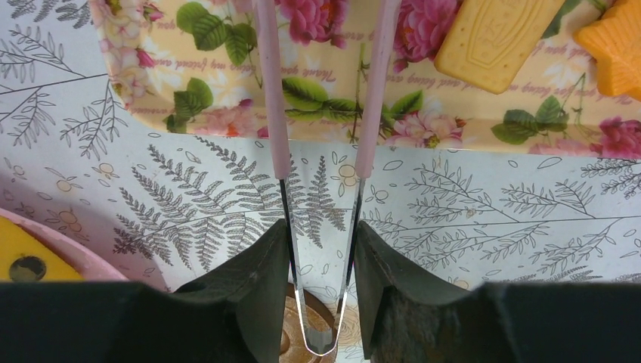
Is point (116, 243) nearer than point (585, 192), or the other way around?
point (585, 192)

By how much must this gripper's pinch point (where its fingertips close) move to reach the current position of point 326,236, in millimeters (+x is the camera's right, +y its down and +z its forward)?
(3, 13, 49)

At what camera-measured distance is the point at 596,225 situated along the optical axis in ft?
0.596

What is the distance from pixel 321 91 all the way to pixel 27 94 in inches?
6.12

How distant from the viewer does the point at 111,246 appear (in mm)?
216

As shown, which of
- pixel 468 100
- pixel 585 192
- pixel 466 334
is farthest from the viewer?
pixel 585 192

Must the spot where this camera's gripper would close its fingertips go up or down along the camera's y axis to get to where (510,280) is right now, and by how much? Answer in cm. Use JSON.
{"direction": "down", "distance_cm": 4.1}

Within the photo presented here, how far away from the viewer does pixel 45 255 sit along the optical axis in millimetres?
205

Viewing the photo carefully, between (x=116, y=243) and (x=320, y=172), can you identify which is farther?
(x=116, y=243)

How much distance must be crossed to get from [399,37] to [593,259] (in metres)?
0.175

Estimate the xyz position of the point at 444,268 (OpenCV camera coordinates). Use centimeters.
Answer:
(7.5, 5.2, 20.4)

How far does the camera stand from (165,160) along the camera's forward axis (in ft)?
0.600

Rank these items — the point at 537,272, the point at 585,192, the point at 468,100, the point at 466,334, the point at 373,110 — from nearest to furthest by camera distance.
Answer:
the point at 466,334
the point at 373,110
the point at 468,100
the point at 585,192
the point at 537,272

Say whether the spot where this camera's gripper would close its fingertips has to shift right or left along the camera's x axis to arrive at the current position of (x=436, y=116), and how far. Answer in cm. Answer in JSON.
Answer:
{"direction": "right", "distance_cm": 5.5}

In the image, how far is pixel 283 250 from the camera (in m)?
0.114

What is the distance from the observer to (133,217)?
0.203 meters

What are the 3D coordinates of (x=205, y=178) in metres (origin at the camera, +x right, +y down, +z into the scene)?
(-0.068, -0.004, 0.187)

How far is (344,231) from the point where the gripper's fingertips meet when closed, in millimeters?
50

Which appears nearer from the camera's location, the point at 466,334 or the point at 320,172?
the point at 466,334

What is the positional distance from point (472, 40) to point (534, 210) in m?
0.105

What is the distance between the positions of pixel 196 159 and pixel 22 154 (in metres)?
0.105

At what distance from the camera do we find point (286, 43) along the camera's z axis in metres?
0.146

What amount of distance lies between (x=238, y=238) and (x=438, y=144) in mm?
130

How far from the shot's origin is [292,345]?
237mm

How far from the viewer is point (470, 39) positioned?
0.430 ft

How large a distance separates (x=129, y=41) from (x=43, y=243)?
0.505ft

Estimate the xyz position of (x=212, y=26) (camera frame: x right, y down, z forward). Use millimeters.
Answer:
(-49, -71, 144)
